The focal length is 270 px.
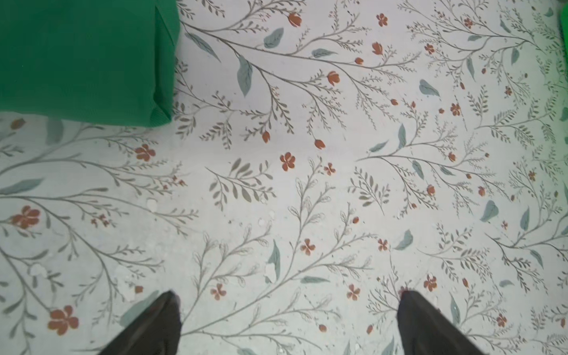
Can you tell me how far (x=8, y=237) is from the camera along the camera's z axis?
0.670ft

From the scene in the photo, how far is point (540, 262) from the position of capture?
0.337 meters

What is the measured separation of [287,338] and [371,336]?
0.084 m

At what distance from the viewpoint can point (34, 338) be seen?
0.203m

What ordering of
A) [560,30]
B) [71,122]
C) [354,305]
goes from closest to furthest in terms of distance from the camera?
[71,122] < [354,305] < [560,30]

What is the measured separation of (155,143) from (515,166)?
17.18 inches

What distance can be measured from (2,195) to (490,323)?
47.3 cm

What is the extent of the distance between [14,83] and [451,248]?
1.347ft

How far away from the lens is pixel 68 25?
19.0 centimetres

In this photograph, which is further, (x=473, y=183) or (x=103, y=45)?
(x=473, y=183)

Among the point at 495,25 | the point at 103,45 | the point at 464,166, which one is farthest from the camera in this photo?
the point at 495,25

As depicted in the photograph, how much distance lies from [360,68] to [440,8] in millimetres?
166

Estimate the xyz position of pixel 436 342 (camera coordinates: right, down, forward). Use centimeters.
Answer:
(4.1, 4.1, 7.4)

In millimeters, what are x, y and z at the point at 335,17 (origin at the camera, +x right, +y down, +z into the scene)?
(60, -176, 297)

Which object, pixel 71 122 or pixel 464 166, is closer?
pixel 71 122

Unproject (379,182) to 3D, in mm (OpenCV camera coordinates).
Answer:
(104, 5, 289)

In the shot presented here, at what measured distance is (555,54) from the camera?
397mm

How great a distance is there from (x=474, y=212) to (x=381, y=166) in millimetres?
135

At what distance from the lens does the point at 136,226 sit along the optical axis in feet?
0.741

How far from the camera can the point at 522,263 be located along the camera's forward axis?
329mm

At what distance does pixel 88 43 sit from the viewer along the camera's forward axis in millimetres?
193

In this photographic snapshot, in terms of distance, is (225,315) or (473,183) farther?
(473,183)

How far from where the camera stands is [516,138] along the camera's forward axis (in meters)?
0.352
